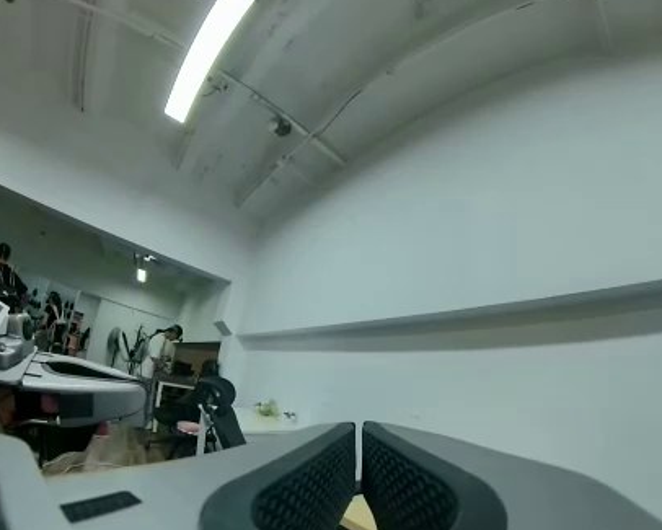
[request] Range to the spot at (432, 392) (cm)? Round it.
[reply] 105
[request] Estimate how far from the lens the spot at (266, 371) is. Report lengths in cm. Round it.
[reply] 232
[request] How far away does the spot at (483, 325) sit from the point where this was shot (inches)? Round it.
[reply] 40
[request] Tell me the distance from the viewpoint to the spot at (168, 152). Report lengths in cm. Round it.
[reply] 305
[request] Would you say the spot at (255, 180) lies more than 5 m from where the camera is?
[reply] No.
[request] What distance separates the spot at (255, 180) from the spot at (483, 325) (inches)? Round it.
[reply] 126
